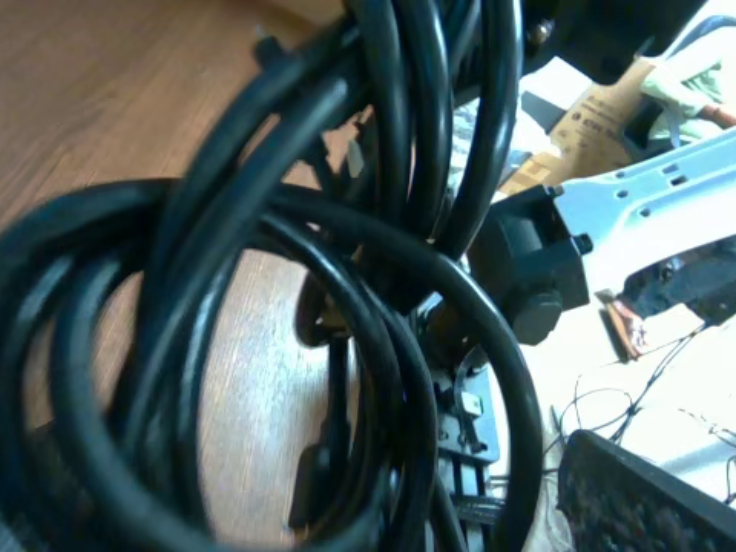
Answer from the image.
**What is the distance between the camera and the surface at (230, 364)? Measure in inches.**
14.0

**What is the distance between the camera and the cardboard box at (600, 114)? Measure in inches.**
97.7

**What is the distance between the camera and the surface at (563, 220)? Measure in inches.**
13.0

